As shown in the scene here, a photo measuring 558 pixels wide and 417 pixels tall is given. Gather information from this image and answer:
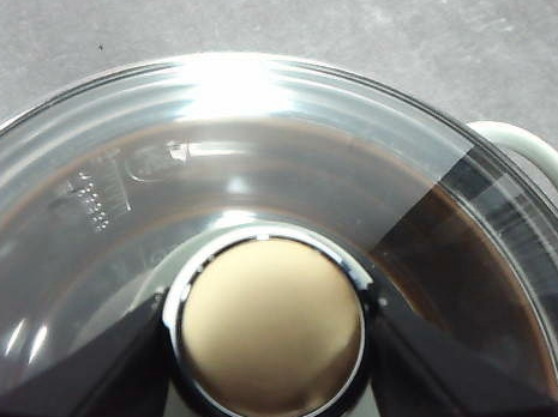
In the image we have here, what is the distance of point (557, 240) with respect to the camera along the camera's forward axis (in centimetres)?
19.5

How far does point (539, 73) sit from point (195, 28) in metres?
0.256

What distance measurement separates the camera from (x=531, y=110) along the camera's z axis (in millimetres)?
392

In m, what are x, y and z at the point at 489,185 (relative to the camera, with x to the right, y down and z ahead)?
(0.078, -0.009, 0.205)

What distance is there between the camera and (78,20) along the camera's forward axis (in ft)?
1.276

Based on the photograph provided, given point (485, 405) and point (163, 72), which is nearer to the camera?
point (485, 405)

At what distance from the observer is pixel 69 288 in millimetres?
225

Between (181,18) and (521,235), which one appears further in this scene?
(181,18)

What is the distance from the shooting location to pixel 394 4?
0.425 m

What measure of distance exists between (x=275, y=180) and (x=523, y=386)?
0.154m

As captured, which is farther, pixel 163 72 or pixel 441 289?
pixel 441 289

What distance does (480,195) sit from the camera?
20.7 centimetres

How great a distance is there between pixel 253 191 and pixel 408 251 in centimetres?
7.0

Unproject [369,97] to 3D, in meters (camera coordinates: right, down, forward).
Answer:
(0.035, -0.043, 0.210)

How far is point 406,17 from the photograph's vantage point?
42.1 centimetres

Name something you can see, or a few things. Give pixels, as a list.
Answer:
- domed glass lid [237, 147]

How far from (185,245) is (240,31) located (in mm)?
285

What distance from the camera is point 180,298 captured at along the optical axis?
116 millimetres
